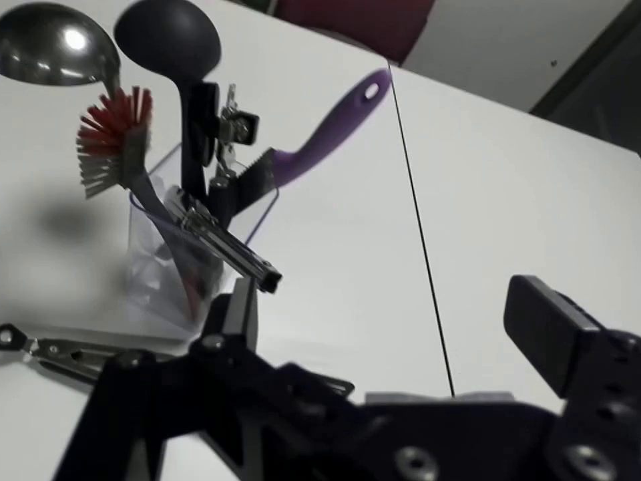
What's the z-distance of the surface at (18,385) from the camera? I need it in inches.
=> roughly 15.6 in
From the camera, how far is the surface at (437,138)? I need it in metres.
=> roughly 0.921 m
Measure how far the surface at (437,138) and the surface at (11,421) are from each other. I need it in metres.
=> roughly 0.818 m
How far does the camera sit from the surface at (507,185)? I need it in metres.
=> roughly 0.912 m
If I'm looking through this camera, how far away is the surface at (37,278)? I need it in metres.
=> roughly 0.457 m
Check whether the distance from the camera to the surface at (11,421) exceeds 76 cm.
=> no
